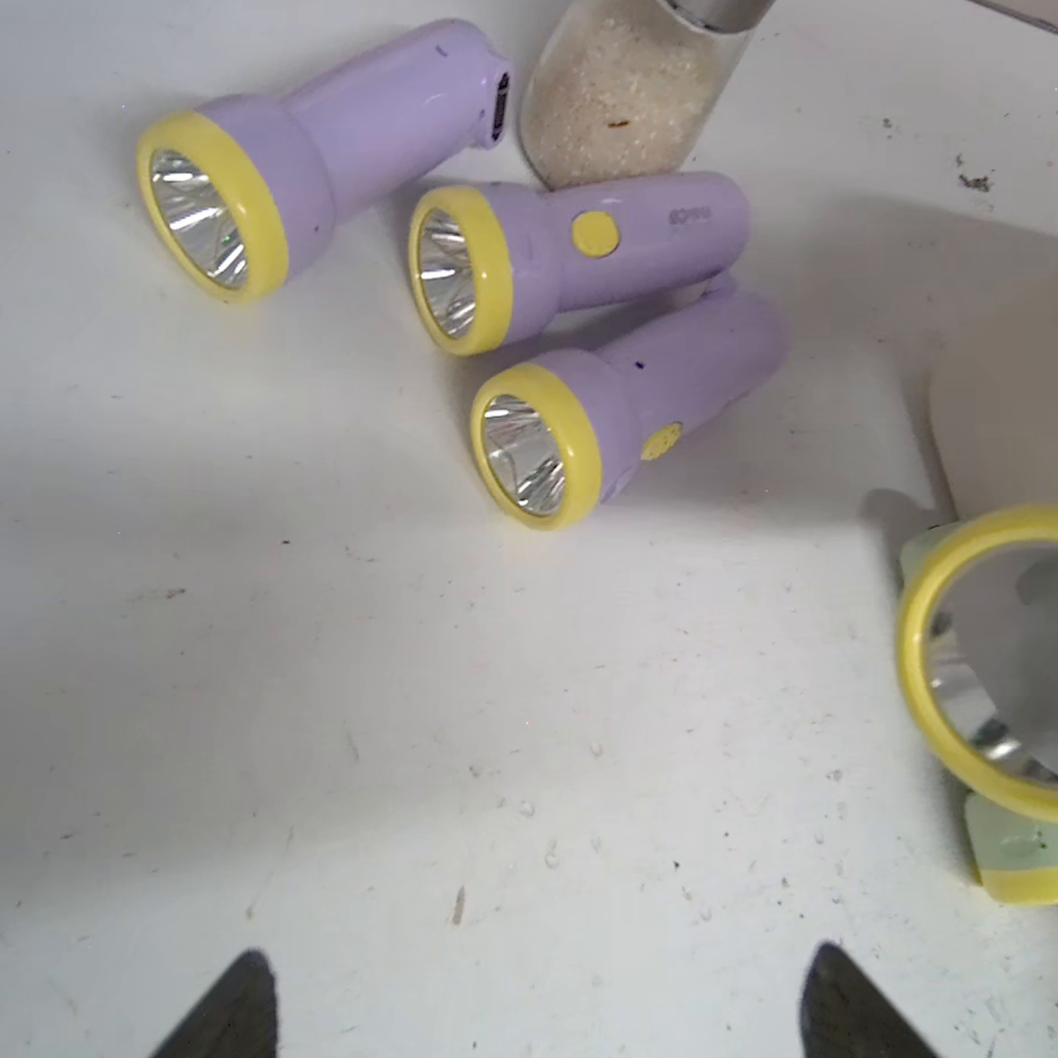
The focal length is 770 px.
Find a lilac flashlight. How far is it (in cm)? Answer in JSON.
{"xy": [257, 169], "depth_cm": 19.0}
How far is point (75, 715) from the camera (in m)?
0.178
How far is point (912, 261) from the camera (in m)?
0.369
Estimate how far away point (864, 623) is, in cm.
28.6
